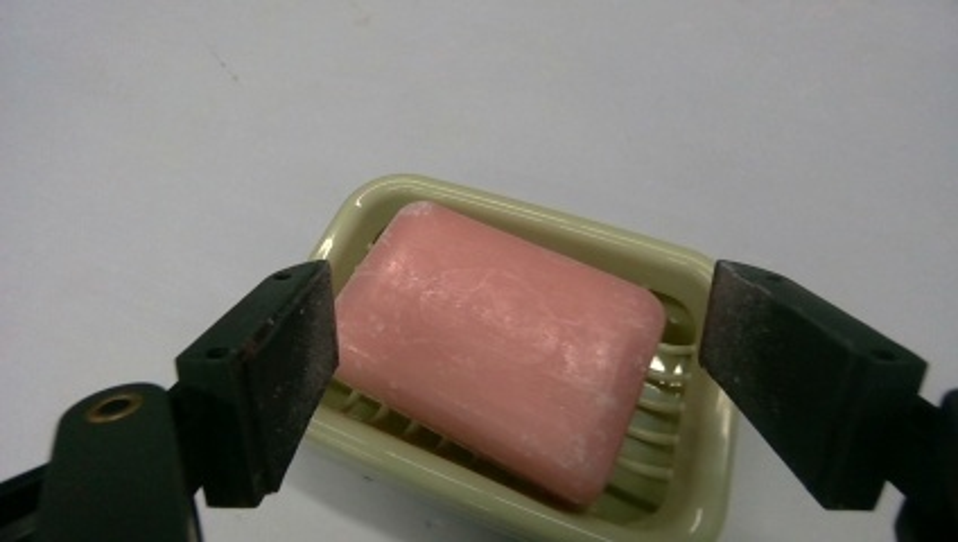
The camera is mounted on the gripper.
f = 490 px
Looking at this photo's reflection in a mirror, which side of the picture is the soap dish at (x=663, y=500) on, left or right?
left
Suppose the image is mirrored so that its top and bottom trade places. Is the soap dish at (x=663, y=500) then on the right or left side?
right
